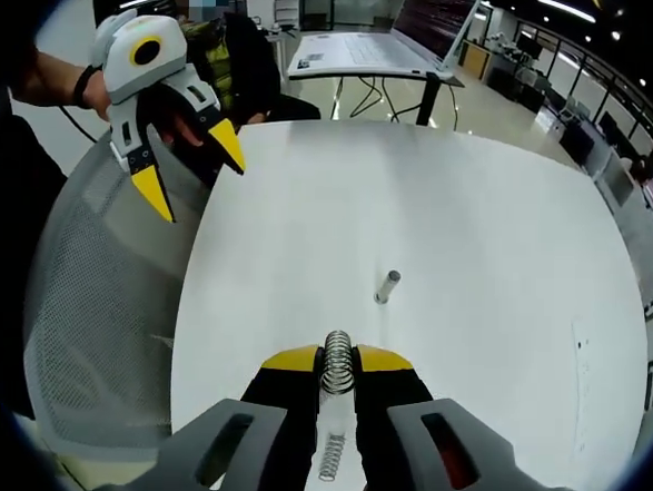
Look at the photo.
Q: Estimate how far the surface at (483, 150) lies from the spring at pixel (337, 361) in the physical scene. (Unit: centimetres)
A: 51.6
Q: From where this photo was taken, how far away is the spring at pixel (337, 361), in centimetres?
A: 11.2
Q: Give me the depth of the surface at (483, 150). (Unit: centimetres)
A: 40.0
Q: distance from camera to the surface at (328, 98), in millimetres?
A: 2047
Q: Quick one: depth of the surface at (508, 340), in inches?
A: 8.2
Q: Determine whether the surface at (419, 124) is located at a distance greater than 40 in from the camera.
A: No.
